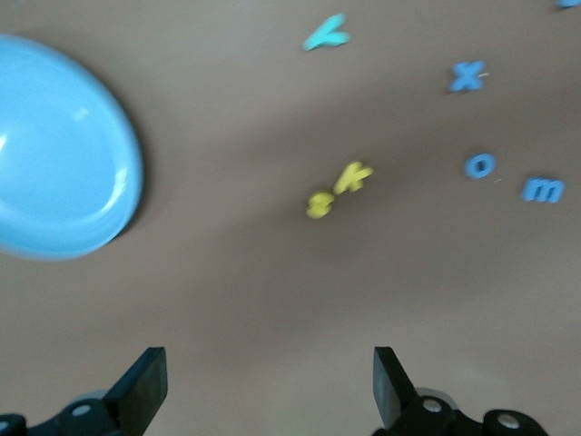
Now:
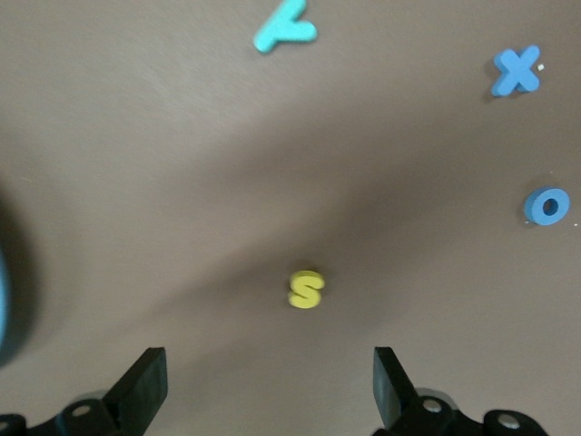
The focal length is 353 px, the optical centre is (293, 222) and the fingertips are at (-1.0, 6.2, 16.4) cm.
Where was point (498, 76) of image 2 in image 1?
[454, 78]
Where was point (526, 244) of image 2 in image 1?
[463, 191]
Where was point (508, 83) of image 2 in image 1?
[460, 83]
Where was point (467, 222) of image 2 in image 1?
[424, 172]
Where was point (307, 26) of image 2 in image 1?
[340, 35]
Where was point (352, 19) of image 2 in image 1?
[369, 32]
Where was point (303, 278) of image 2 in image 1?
[318, 197]
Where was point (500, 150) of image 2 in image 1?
[451, 126]
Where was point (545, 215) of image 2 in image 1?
[476, 172]
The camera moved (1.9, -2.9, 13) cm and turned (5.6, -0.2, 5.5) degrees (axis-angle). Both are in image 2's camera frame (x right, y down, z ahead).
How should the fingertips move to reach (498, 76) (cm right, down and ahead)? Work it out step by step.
In image 1: (454, 78)
Lens distortion: small
Corrected for the turn = (454, 78) rotated by (-5.6, 0.2, -5.5) degrees = (437, 103)
Parallax in x = 437 - 498 = -61 px
Pixels from centre = 437 - 293 = 144 px
Depth = (focal length × move right - pixels from centre × move ahead) / parallax = (353 × 1.9 - 144 × 13) / (-61) = (670.7 - 1872) / (-61) = -1201.3 / (-61) = 19.7 cm
Right of the camera ≈ 11.6 cm
Down from the camera ≈ -8.2 cm
Offset = (right, down, depth) - fingertips = (11.6, -8.2, 19.7) - (-1.0, 6.2, 16.4) = (12.6, -14.4, 3.3) cm
Between the fingers? no
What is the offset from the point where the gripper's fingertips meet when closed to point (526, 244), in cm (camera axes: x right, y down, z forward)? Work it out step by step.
In image 1: (463, 191)
Lens distortion: small
Corrected for the turn = (463, 191) rotated by (-5.6, 0.2, -5.5) degrees = (461, 209)
Parallax in x = 461 - 526 = -65 px
Pixels from centre = 461 - 293 = 168 px
Depth = (focal length × move right - pixels from centre × move ahead) / parallax = (353 × 1.9 - 168 × 13) / (-65) = (670.7 - 2184) / (-65) = -1513.3 / (-65) = 23.3 cm
Right of the camera ≈ 15.6 cm
Down from the camera ≈ 1.5 cm
Offset = (right, down, depth) - fingertips = (15.6, 1.5, 23.3) - (-1.0, 6.2, 16.4) = (16.6, -4.7, 6.9) cm
Between the fingers? no
